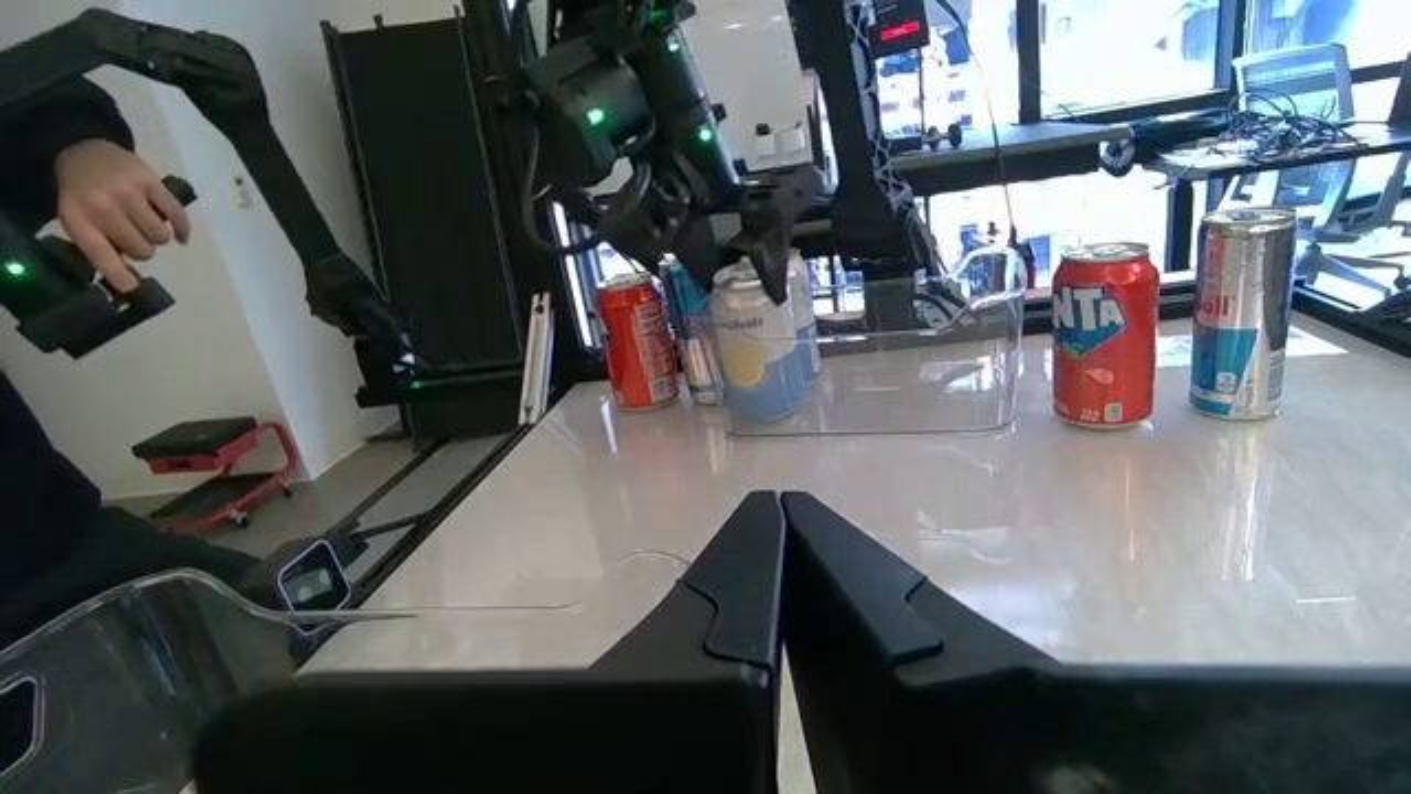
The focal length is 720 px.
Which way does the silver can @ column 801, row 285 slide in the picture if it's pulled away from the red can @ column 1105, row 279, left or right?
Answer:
left
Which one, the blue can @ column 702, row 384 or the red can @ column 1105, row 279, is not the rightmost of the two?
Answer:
the blue can
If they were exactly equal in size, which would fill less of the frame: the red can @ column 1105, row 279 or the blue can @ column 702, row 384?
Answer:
the blue can
